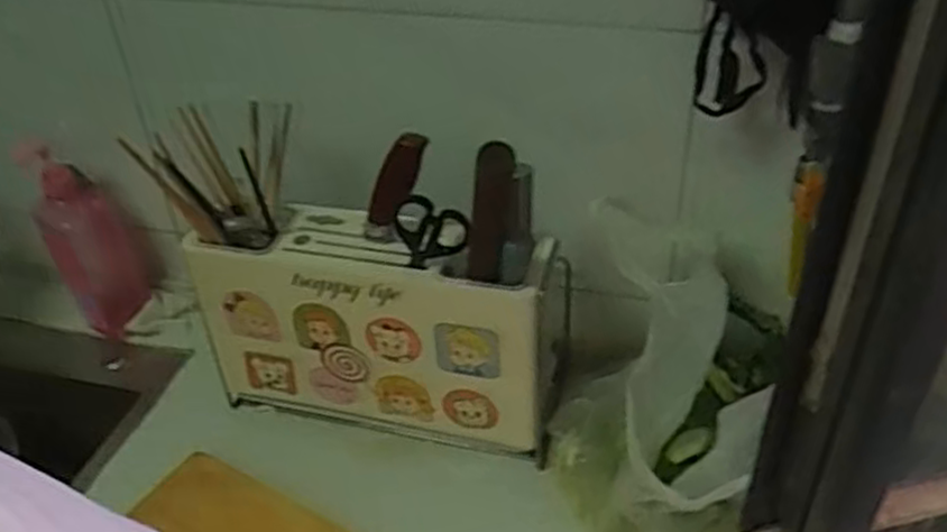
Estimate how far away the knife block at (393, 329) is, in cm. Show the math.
Edge pixels: (196, 295), (551, 346)
True span ≈ 36.5 cm
Span in pixels = √((551 - 196)² + (346 - 295)²) = 359 px
Focal length ≈ 840 px
Depth = focal length · true span / span in pixels = 840 · 36.5 / 359 = 85.4 cm
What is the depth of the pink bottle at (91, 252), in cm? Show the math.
Edge pixels: (26, 142), (122, 337)
True span ≈ 25.9 cm
Span in pixels = √((122 - 26)² + (337 - 142)²) = 217 px
Depth = focal length · true span / span in pixels = 840 · 25.9 / 217 = 100.3 cm
